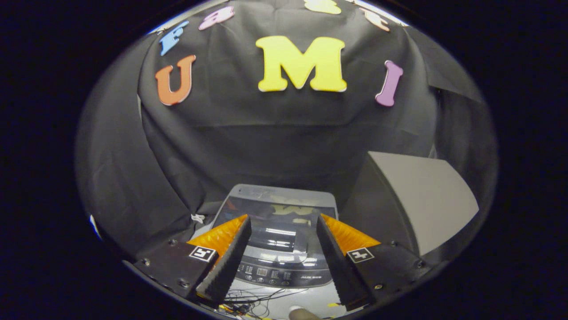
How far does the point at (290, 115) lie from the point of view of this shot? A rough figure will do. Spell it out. Three hundred forty millimetres
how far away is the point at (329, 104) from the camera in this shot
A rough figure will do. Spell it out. Three hundred twenty millimetres
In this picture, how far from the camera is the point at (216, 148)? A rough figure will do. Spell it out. Three hundred ninety-five millimetres
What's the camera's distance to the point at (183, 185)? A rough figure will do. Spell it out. Four hundred thirty-seven millimetres
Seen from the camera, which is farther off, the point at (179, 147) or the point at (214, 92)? The point at (179, 147)
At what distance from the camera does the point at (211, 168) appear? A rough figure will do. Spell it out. Four hundred twenty-seven millimetres
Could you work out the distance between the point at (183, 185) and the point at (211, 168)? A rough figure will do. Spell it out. One hundred seventy millimetres
